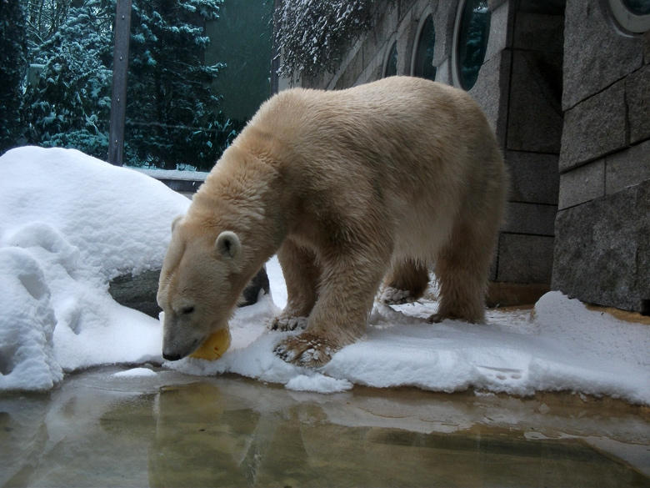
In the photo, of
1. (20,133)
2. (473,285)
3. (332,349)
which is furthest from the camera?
(20,133)

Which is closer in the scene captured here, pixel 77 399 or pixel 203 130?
pixel 77 399

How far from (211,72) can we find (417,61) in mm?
3139

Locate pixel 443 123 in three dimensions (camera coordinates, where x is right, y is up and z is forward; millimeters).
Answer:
(760, 773, 3641)

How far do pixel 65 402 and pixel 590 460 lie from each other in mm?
1797

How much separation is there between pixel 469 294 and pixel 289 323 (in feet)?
4.05

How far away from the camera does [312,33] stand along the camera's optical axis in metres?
8.48

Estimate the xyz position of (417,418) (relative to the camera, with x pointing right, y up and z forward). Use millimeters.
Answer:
(345, -653, 2133)

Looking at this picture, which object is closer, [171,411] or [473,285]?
[171,411]

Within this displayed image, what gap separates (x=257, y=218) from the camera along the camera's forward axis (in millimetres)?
2844

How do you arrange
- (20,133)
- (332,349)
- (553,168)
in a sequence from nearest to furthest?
(332,349) < (553,168) < (20,133)

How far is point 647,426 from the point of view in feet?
7.42

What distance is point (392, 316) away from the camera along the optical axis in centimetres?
388

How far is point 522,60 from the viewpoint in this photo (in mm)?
4781

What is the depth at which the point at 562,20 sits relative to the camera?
16.1 feet

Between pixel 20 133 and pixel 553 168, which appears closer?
pixel 553 168

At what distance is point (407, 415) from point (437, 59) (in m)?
4.76

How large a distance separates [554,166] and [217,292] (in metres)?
3.55

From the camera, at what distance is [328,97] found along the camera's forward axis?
132 inches

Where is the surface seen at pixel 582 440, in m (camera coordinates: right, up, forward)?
(0.90, -0.68, 1.99)

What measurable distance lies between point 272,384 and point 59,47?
6157 millimetres

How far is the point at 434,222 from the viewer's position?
12.0 feet

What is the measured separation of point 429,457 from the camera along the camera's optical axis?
5.45 ft
